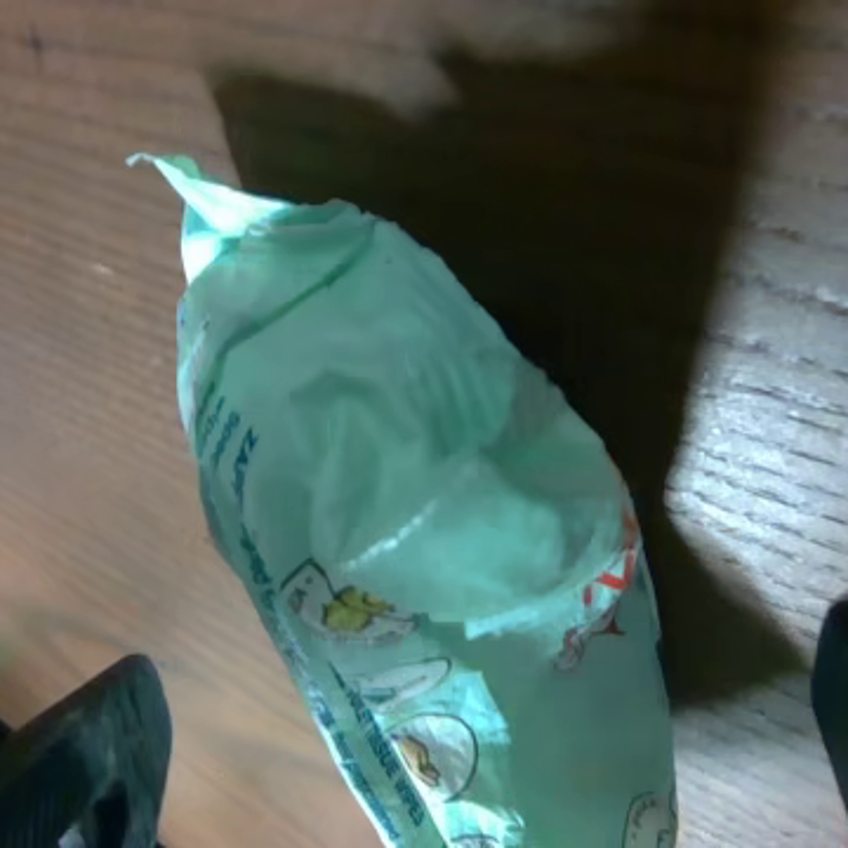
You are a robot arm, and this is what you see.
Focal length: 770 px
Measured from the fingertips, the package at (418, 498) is 35 mm away.
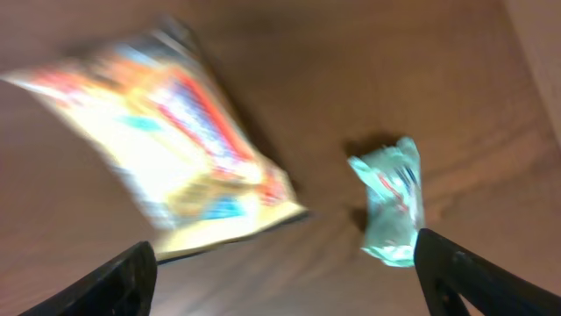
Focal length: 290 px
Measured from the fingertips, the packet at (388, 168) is 201 mm away.
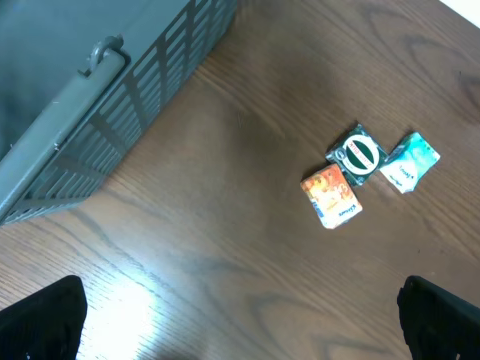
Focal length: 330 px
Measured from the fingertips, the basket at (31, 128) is 153 mm away.
